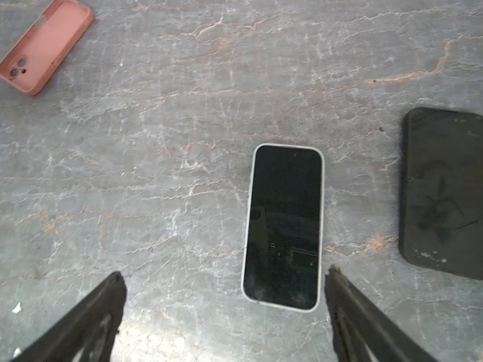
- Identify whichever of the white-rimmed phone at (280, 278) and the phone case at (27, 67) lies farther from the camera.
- The phone case.
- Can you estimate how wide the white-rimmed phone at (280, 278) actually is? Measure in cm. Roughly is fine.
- ~7 centimetres.
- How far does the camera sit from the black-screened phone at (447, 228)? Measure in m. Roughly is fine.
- ~0.21 metres.
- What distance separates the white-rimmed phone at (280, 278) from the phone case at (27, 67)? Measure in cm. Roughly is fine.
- ~43 centimetres.
